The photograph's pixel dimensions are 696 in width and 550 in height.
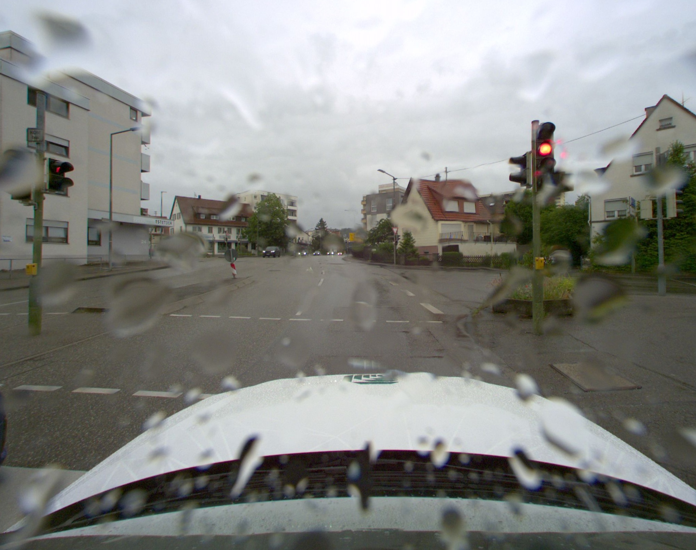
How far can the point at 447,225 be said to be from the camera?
32247 millimetres

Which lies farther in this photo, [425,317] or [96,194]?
[96,194]

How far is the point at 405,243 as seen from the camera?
104 ft

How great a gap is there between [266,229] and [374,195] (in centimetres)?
2447

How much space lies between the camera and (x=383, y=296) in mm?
10560

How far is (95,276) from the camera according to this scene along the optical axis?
17607 mm

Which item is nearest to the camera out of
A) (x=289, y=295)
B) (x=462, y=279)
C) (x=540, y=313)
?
(x=540, y=313)

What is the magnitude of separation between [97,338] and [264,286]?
291 inches

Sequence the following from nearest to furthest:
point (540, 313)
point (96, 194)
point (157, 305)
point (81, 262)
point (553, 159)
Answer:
1. point (553, 159)
2. point (540, 313)
3. point (157, 305)
4. point (81, 262)
5. point (96, 194)

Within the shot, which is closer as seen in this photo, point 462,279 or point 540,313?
point 540,313

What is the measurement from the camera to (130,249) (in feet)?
103

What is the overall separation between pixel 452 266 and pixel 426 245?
7886 millimetres

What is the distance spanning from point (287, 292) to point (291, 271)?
962 cm

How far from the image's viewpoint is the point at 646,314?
6269mm

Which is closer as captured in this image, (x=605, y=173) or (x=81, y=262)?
(x=605, y=173)

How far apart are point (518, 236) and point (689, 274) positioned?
73.0 feet

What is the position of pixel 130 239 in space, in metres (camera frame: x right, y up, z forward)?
(-19.83, 3.34, 31.28)

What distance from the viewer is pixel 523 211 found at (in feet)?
123

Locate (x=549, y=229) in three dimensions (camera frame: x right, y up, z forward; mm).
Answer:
(18373, 4061, 28967)

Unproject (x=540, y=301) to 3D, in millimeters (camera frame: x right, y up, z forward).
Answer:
(3865, -523, 6501)

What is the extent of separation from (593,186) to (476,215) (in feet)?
41.7

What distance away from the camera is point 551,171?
5.01 metres

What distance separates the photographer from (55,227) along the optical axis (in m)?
23.9
